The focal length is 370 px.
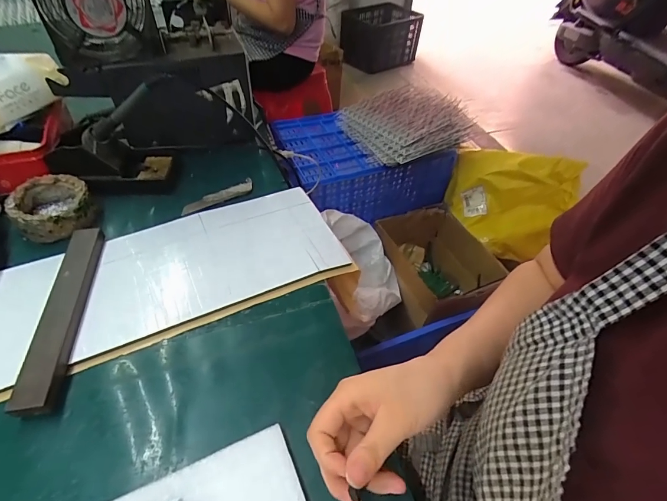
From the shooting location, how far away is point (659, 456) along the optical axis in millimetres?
168

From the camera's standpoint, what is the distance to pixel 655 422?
17.5cm

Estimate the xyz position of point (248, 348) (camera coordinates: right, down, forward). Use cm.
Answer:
(-8.3, 9.5, 35.7)

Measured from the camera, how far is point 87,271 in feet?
1.31

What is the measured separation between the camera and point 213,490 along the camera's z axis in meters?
0.27

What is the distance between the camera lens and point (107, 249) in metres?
0.42

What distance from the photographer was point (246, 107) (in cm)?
54.6

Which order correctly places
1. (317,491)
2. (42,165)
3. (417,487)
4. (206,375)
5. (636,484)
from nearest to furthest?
(636,484), (317,491), (206,375), (417,487), (42,165)

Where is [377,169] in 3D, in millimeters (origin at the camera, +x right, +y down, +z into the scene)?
(132, -242, 1117)

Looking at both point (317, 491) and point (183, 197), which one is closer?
point (317, 491)

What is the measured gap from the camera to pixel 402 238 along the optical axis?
125.4cm

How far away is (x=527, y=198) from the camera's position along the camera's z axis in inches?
45.20

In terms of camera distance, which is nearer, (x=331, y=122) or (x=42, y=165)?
(x=42, y=165)

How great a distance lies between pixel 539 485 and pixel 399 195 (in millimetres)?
1093

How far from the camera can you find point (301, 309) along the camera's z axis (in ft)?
1.28

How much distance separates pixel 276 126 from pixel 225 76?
2.158 ft

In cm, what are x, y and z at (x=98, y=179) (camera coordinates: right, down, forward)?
(-30.3, -9.2, 47.0)

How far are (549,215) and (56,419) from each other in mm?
1245

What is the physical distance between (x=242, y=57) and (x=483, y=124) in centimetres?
220.9

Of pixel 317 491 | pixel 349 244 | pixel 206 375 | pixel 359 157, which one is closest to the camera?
pixel 317 491

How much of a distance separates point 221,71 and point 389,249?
754 millimetres

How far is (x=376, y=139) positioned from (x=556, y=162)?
1.823 ft

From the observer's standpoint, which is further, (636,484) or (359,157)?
(359,157)
